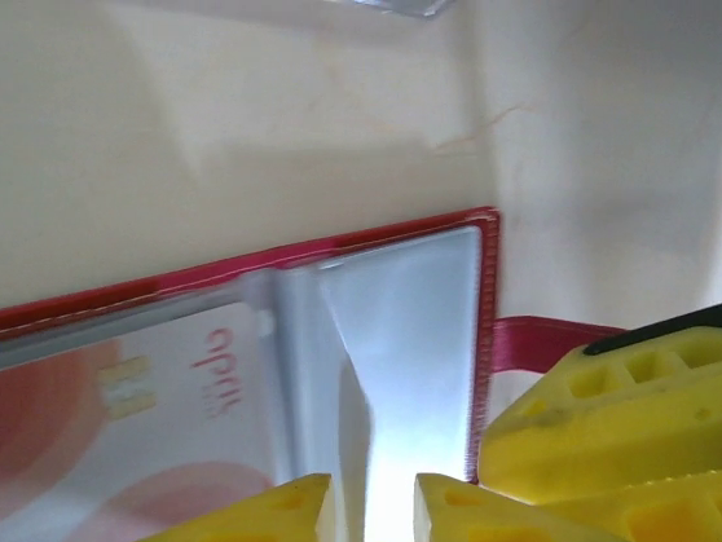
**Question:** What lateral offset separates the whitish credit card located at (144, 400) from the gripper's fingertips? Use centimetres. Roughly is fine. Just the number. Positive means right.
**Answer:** -4

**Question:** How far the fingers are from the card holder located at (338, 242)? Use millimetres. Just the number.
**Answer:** 59

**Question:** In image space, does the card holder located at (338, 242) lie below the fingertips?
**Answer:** no

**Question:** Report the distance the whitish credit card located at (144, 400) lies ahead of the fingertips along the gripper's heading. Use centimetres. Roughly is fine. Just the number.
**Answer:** 1

